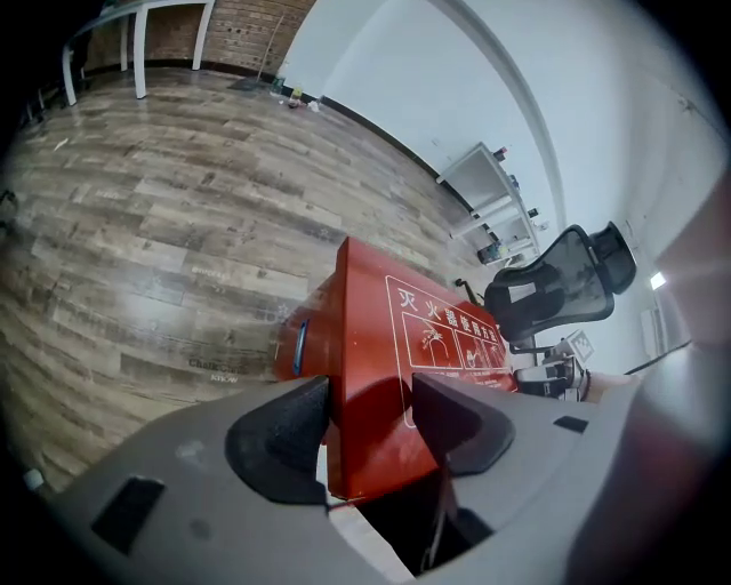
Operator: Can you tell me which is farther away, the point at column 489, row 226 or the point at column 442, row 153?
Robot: point at column 489, row 226
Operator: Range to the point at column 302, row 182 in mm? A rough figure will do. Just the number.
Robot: 792
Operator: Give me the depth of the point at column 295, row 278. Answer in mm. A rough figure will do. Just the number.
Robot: 658
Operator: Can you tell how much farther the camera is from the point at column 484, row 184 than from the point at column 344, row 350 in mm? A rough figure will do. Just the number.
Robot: 1791
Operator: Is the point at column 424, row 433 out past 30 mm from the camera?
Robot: yep
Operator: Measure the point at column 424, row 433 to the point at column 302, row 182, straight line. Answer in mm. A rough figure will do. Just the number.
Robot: 1049
